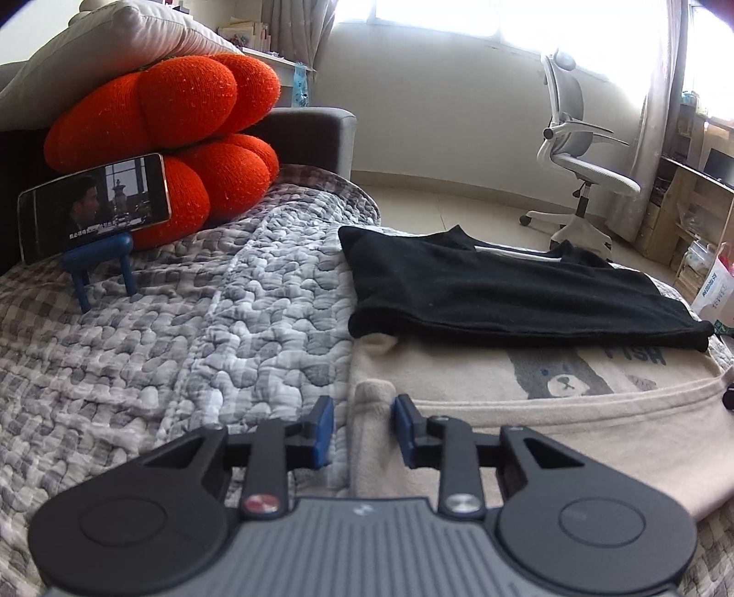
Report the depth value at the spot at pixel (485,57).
147cm

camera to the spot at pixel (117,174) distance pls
25cm

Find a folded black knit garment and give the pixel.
(505,290)

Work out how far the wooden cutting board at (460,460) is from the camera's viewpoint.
Not in this picture

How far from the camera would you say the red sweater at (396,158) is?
Not visible

